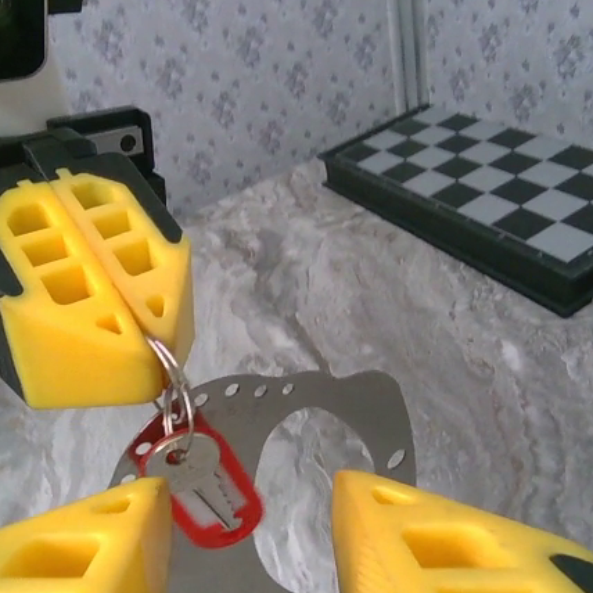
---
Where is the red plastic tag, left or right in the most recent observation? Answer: Left.
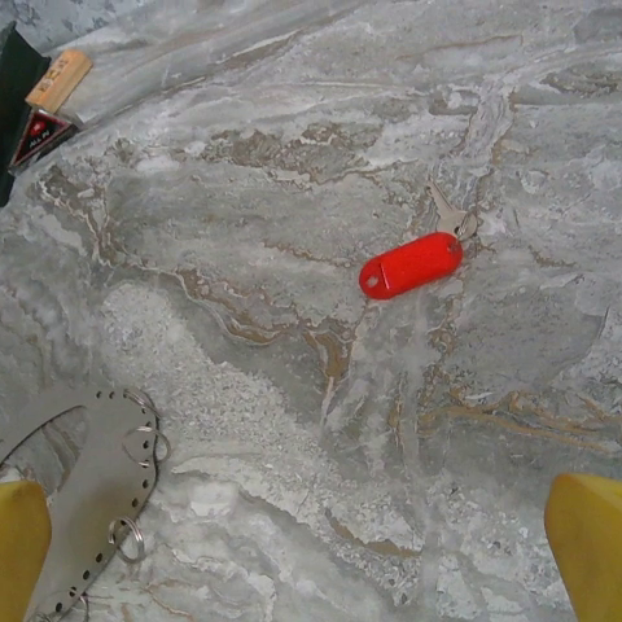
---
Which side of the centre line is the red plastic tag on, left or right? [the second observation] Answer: Right.
